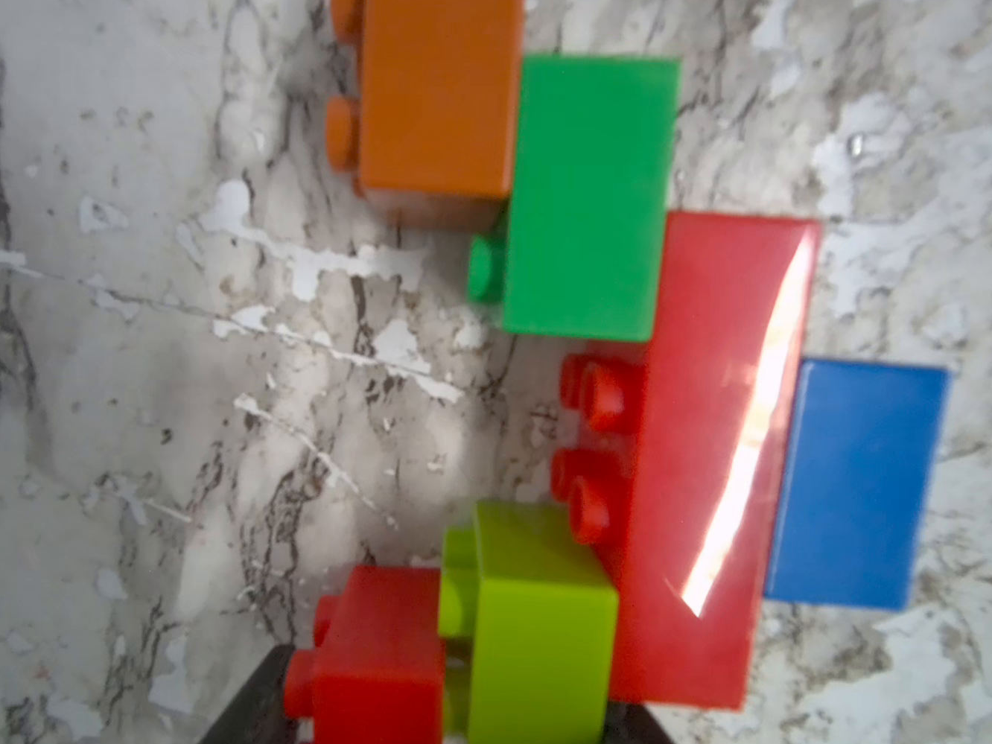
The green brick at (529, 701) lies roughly 3.1 cm from the fingertips.
